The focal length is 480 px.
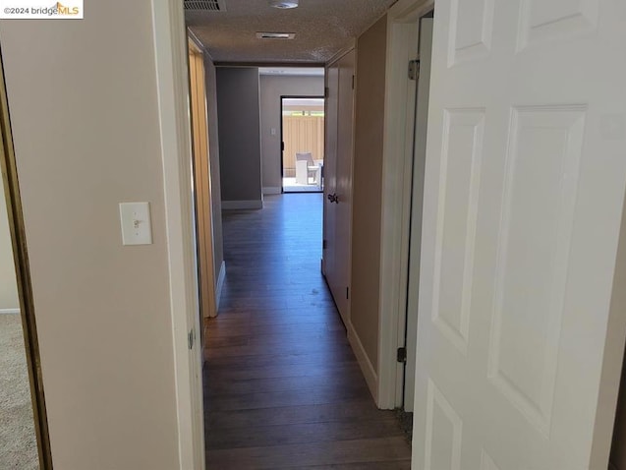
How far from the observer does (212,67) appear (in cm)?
425

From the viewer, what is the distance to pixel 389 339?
8.36ft

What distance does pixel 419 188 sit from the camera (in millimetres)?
2380

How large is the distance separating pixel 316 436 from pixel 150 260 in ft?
4.81

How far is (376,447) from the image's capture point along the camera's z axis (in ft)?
7.50

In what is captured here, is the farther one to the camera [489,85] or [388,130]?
[388,130]

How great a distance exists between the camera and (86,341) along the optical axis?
54.0 inches

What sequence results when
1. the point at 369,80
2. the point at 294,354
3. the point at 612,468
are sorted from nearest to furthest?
1. the point at 612,468
2. the point at 369,80
3. the point at 294,354

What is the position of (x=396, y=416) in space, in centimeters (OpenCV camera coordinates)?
(44, 97, 253)

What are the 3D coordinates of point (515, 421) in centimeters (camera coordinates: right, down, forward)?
(39, 36, 92)

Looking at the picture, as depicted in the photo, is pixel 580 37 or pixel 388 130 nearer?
pixel 580 37

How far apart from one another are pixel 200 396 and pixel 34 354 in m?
0.50

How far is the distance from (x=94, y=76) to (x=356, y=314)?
240cm

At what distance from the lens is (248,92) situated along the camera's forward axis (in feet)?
26.5

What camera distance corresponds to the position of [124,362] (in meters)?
1.40

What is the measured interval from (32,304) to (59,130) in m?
0.49

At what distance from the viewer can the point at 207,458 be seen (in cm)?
220

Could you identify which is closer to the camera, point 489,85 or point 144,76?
point 489,85

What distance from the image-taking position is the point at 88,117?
124 cm

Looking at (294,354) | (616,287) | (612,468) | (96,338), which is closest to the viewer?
(616,287)

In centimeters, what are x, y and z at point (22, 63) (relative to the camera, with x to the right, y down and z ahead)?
(-73, -43, 119)

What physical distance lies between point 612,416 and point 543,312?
0.18 metres

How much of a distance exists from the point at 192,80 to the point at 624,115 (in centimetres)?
310
